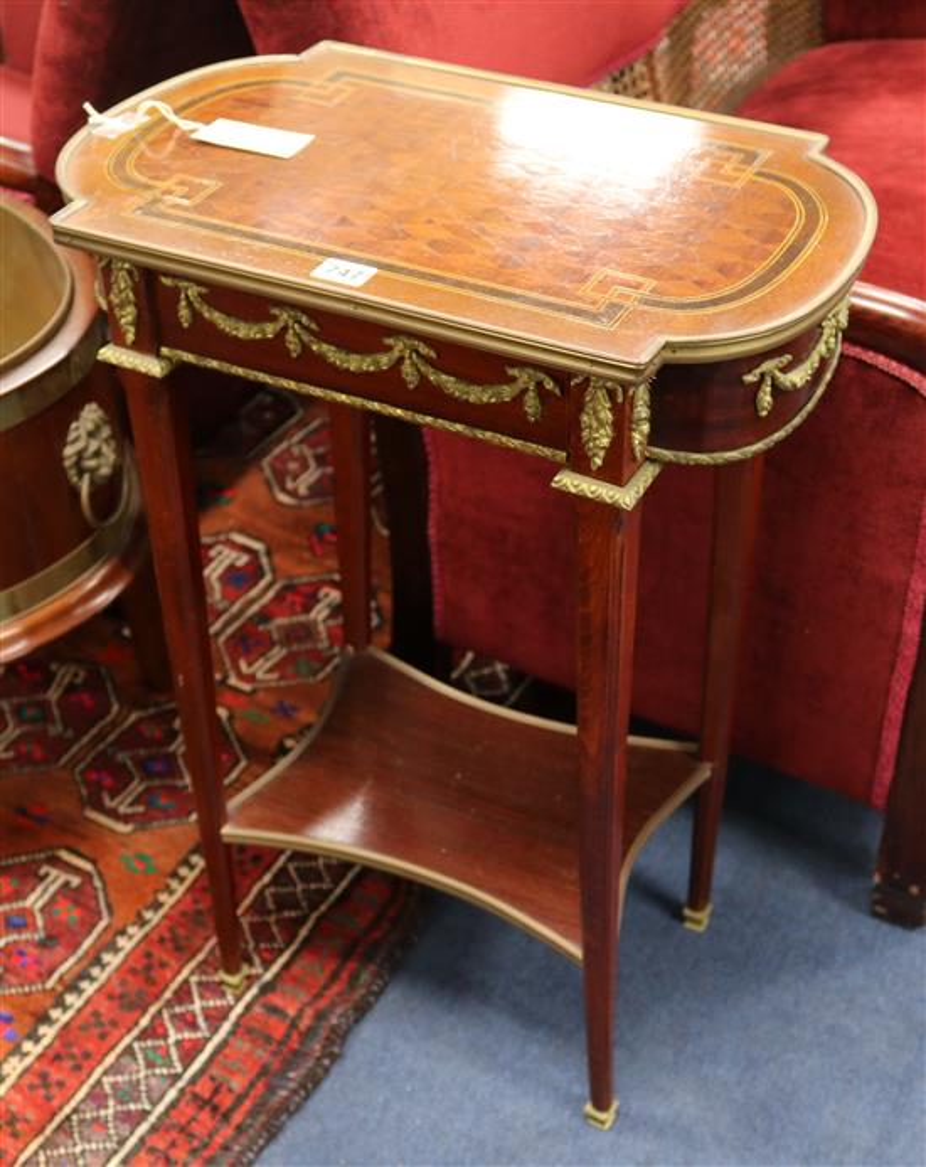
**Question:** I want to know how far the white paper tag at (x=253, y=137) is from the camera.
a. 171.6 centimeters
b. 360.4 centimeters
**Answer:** a. 171.6 centimeters

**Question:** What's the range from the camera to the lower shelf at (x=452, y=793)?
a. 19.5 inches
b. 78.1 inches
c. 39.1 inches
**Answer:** b. 78.1 inches

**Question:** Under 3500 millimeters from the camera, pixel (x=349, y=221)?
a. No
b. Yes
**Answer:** b. Yes

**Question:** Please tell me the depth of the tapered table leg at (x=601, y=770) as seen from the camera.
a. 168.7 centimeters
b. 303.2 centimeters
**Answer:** a. 168.7 centimeters

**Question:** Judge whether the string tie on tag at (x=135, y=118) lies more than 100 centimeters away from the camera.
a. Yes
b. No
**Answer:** a. Yes

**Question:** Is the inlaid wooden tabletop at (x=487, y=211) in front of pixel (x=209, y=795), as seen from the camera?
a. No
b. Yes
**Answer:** b. Yes

